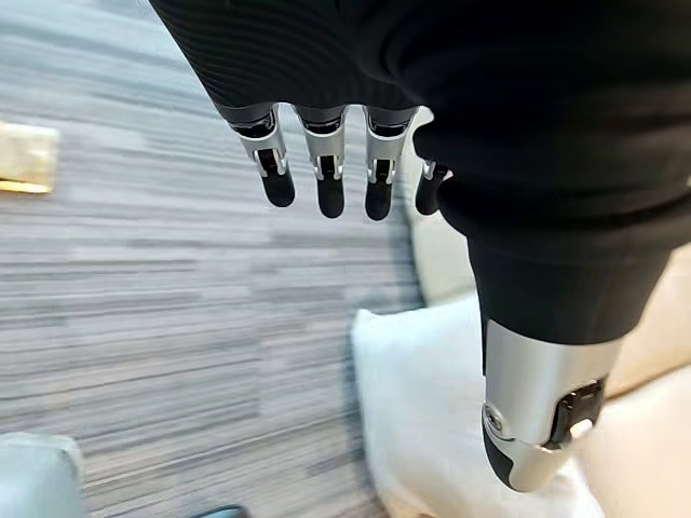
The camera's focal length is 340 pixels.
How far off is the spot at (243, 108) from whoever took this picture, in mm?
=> Looking through the camera, the spot at (243, 108) is about 101 millimetres away.
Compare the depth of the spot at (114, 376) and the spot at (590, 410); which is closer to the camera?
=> Of the spot at (114, 376) and the spot at (590, 410), nearest the camera position is the spot at (590, 410).
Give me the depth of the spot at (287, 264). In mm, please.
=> The range from the camera to the spot at (287, 264) is 687 millimetres.
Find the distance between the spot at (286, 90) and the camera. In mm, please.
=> The distance between the lens and the spot at (286, 90) is 86 millimetres.
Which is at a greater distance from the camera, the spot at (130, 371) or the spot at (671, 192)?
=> Between the spot at (671, 192) and the spot at (130, 371), the one that lies farther from the camera is the spot at (130, 371).
